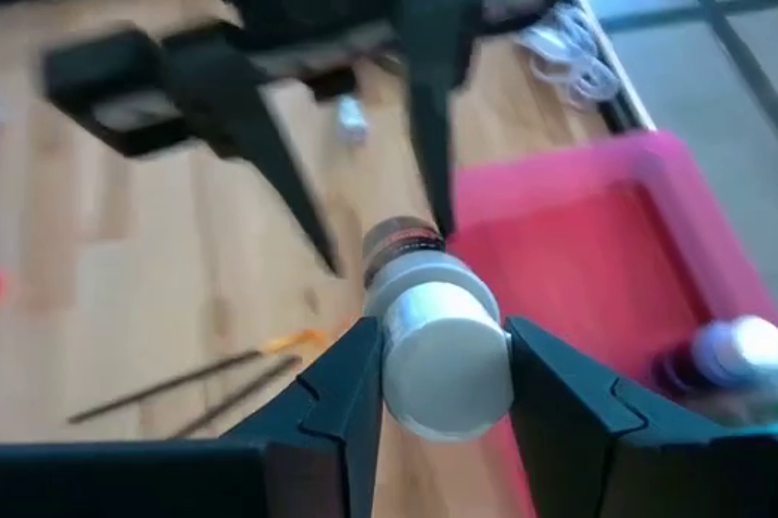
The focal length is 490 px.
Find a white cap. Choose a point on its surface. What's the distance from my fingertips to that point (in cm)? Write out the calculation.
Where the fingertips would meet: pixel (454, 341), depth ≈ 10.9 cm
White cap: pixel (447, 381), depth ≈ 8.9 cm
Ahead = object depth − fingertip depth = 8.9 − 10.9 = -2.0 cm
Right of the fingertips ≈ -0.3 cm
Down from the fingertips ≈ 0.4 cm
Straight-line distance = √(ahead² + right² + down²) = √((-2.0)² + (-0.3)² + 0.4²) = 2.1 cm
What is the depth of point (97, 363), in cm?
33.8
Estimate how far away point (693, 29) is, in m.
1.66
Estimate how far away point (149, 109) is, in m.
0.18
